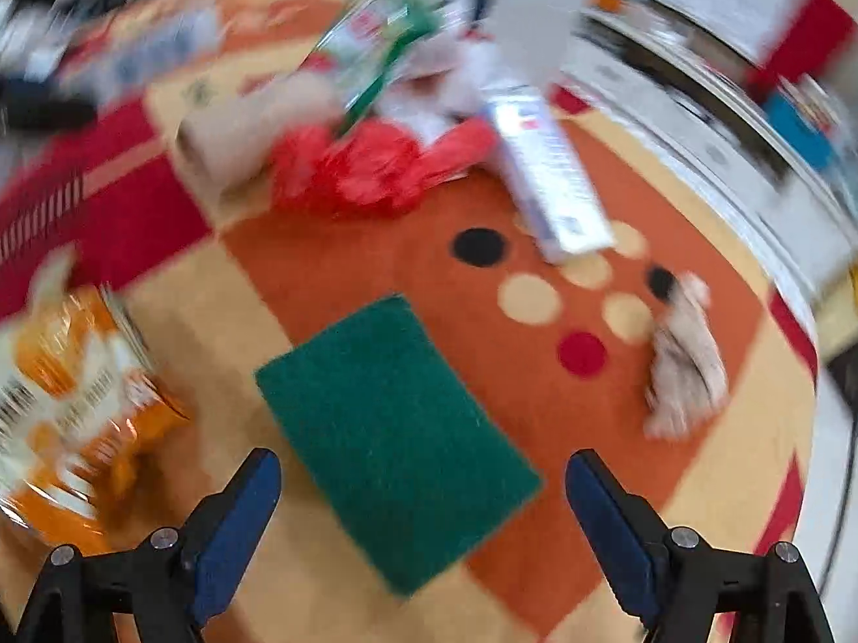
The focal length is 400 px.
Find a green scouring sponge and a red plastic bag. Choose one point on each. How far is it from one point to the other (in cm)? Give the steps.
Green scouring sponge: at (397, 436), depth ≈ 13.2 cm
Red plastic bag: at (367, 171), depth ≈ 18.5 cm
Gap across the image ≈ 11.8 cm
Depth gap = 18.5 - 13.2 = 5.3 cm
Total distance = √(gap across the image² + depth gap²) = √(11.8² + 5.3²) = 12.9 cm
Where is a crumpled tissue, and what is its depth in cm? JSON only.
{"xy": [683, 359], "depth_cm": 16.9}
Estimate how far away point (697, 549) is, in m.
0.06
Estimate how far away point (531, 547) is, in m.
0.15
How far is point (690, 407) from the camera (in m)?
0.16
